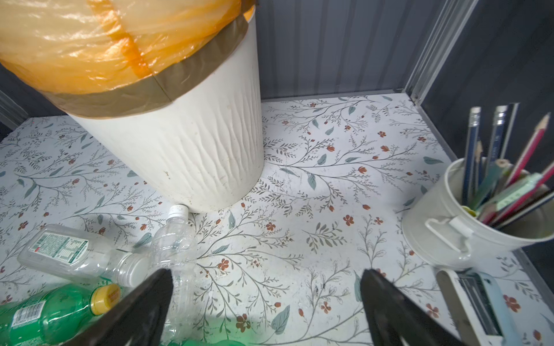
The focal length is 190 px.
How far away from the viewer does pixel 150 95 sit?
6.30 inches

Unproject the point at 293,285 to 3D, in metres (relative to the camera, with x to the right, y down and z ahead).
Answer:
(0.037, 0.153, 0.271)

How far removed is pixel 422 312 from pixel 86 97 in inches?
9.29

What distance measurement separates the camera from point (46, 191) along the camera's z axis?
41.8 cm

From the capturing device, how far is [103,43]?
0.126 m

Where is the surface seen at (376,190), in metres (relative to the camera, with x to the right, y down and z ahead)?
(0.193, 0.037, 0.341)

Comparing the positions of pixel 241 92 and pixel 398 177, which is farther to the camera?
pixel 398 177

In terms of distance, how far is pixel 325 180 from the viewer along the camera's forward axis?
1.195ft

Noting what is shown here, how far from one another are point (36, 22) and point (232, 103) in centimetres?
14.3

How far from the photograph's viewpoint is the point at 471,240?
0.198 meters

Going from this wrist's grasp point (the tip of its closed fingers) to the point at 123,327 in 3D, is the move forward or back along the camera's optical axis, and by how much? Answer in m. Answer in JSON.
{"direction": "back", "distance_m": 0.030}

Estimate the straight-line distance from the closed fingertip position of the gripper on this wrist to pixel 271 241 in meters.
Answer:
0.223

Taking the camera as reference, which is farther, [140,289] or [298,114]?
[298,114]

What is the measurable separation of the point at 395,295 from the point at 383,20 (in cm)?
52.8

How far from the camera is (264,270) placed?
28.5cm

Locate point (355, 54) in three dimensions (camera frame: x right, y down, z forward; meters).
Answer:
(0.215, -0.260, 0.469)

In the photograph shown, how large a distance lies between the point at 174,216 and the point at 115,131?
152 millimetres

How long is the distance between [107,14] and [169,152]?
4.84 inches

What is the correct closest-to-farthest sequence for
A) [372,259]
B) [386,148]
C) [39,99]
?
[372,259] < [386,148] < [39,99]

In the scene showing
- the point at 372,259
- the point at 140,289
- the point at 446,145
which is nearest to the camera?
the point at 140,289

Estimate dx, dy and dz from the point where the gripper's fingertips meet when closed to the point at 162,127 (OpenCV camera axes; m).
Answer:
(-0.100, -0.088, 0.095)

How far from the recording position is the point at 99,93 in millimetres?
151

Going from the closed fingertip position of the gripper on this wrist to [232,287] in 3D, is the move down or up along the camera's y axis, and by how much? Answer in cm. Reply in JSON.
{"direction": "down", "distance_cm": 10.8}

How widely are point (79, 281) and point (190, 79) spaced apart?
30.4 centimetres

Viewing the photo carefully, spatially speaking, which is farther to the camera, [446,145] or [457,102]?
[446,145]

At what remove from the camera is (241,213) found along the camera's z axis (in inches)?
13.52

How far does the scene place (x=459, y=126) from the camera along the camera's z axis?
406 millimetres
